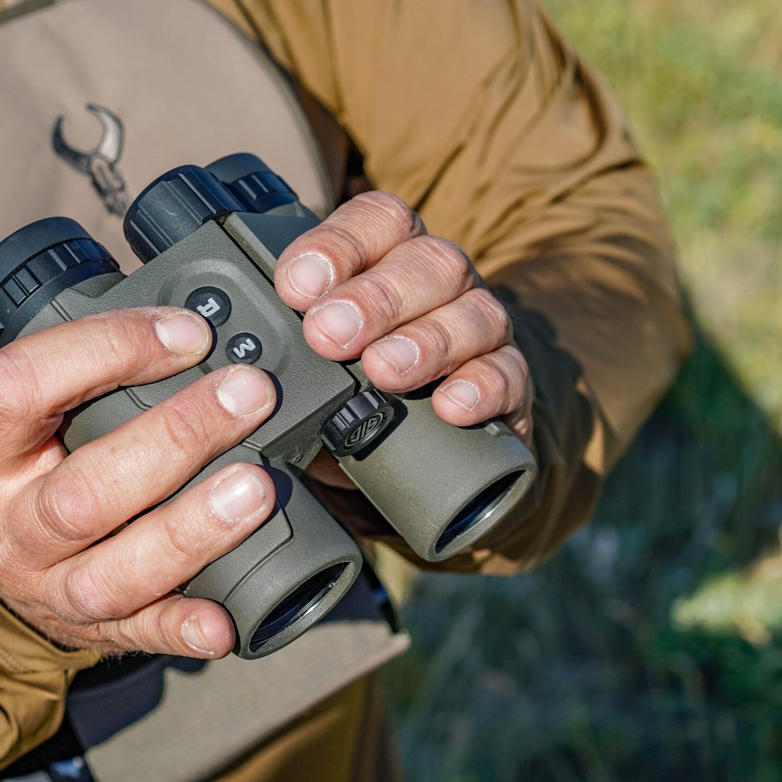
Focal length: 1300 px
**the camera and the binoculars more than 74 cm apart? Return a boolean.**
False

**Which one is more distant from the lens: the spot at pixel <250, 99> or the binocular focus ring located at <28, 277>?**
The spot at pixel <250, 99>

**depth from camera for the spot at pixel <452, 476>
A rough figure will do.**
39 cm

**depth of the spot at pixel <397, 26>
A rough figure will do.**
54 cm

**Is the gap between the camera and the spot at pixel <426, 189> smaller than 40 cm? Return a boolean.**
False

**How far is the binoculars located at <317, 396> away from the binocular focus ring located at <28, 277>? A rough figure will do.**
9 cm

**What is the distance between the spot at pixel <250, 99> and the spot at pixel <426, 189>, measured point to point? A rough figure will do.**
11 cm

